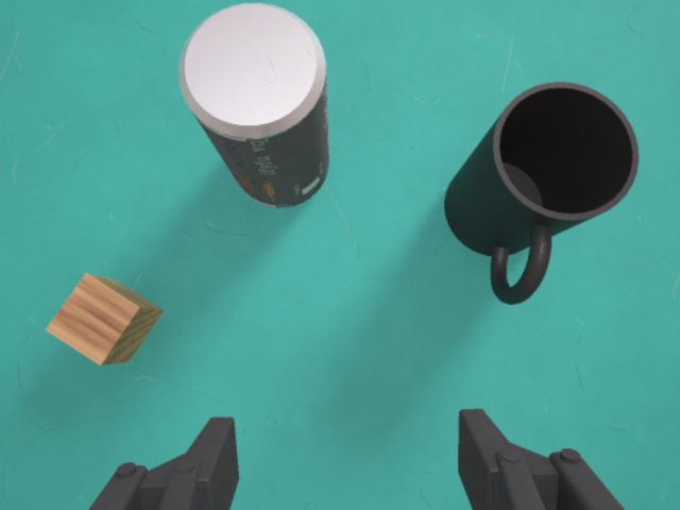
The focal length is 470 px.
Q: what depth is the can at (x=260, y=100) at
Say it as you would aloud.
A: twenty centimetres
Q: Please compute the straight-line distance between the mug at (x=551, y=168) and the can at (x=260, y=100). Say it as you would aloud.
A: nineteen centimetres
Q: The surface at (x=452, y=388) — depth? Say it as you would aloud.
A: thirty centimetres
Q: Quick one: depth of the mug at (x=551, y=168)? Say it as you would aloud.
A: thirty centimetres
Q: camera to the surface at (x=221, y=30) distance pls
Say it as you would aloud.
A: twenty-one centimetres
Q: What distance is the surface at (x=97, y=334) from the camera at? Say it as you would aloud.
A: twenty-seven centimetres
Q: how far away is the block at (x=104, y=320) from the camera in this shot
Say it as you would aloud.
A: twenty-seven centimetres
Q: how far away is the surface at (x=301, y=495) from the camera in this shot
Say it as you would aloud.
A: twenty-nine centimetres
